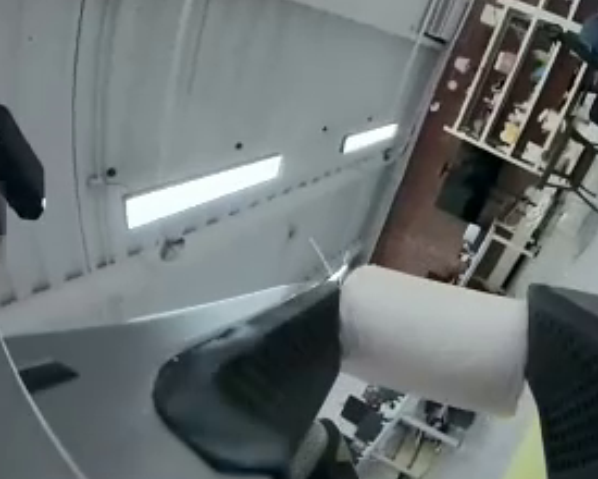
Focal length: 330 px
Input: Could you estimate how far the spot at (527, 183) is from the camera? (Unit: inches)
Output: Depth: 153.0in.
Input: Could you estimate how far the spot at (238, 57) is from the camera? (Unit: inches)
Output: Depth: 85.8in.
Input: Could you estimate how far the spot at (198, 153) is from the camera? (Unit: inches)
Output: Depth: 99.7in.
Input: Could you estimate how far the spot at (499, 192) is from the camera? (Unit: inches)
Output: Depth: 168.0in.
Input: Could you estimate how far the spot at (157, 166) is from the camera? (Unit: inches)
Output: Depth: 91.6in.
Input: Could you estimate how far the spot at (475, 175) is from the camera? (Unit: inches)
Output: Depth: 172.6in.
